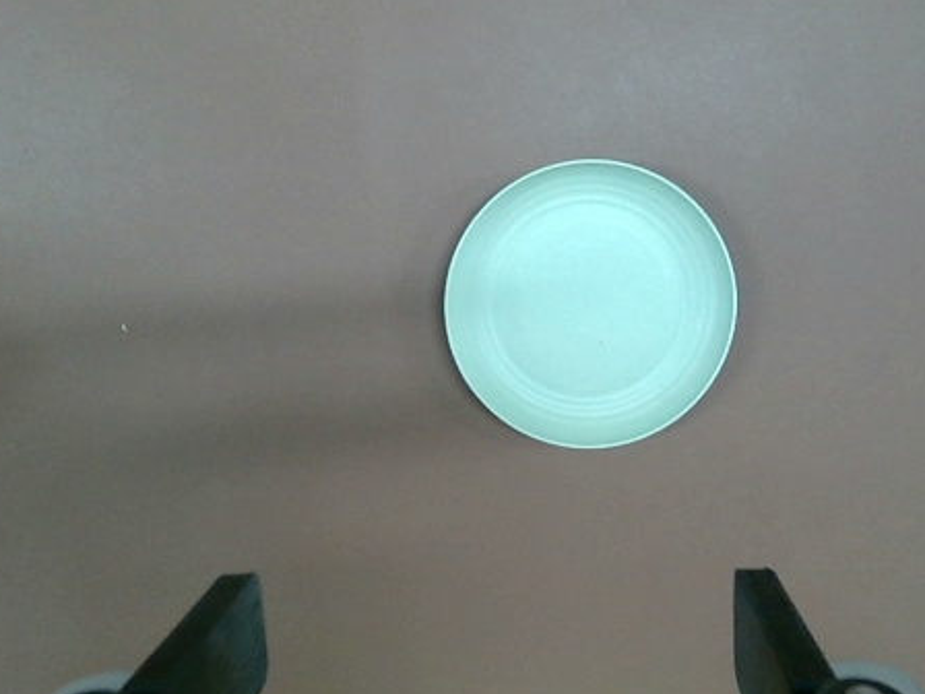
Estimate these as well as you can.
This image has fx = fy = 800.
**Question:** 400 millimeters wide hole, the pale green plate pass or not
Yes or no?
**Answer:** Yes.

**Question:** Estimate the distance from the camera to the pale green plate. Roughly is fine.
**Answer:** 627 millimeters.

